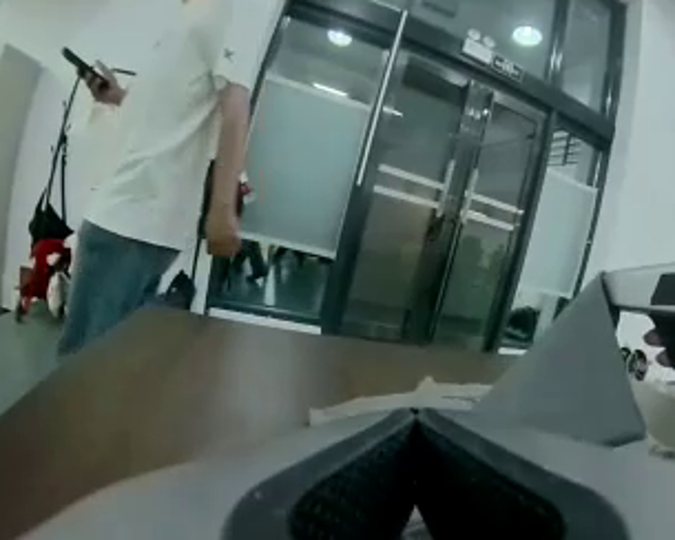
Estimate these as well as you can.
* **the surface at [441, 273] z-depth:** 109.0 in.
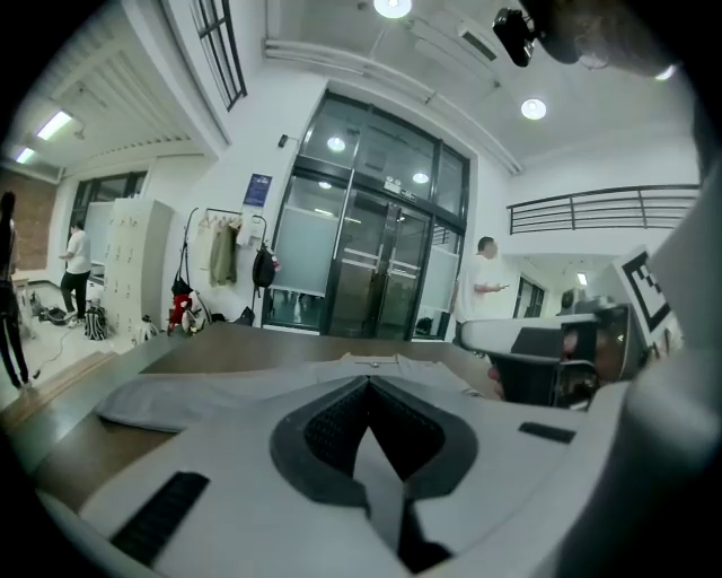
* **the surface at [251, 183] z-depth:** 69.8 in.
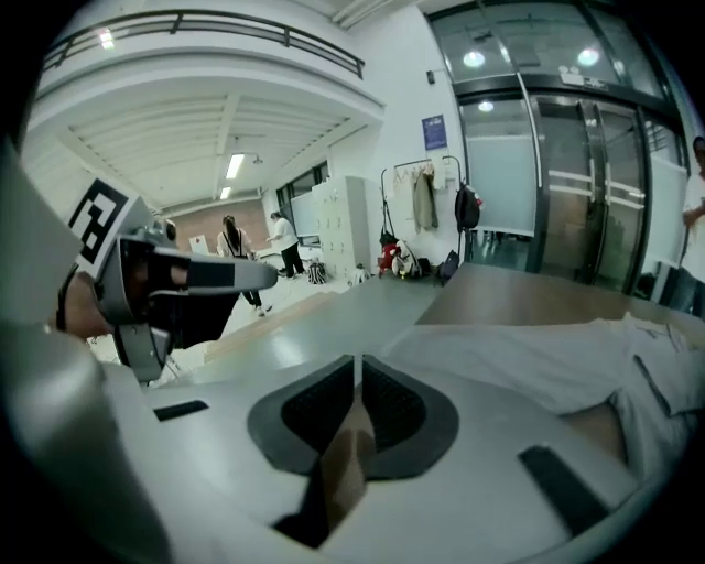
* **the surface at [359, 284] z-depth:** 92.5 in.
